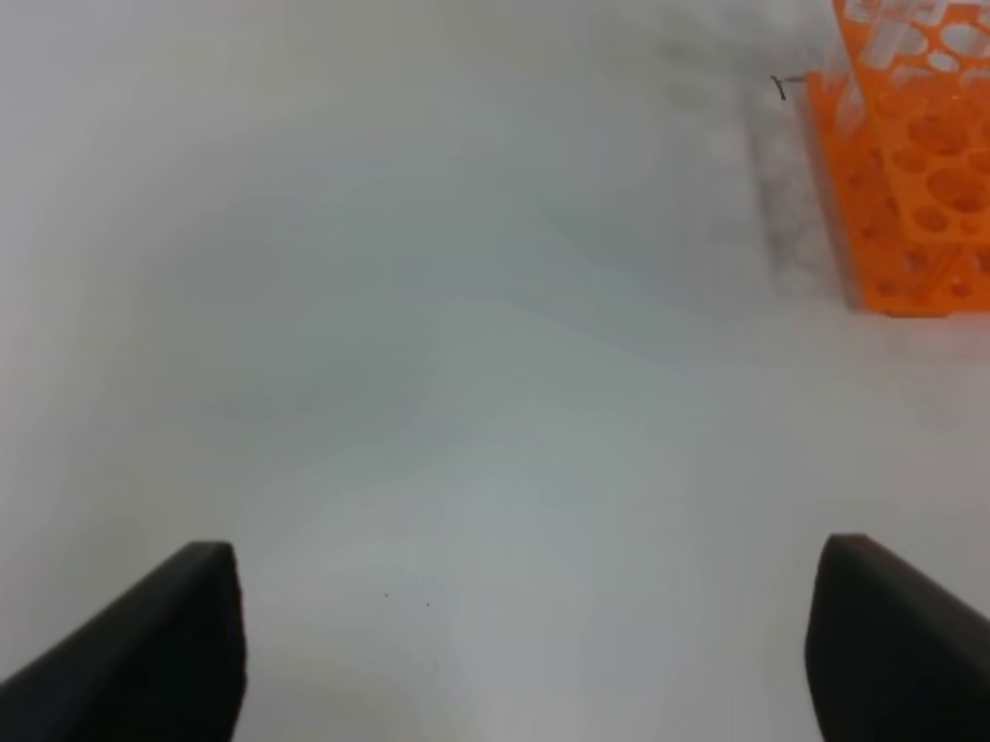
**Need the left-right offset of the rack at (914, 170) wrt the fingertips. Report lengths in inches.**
right 7.2 in

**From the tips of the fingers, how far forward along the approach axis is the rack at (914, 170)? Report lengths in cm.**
32.2 cm

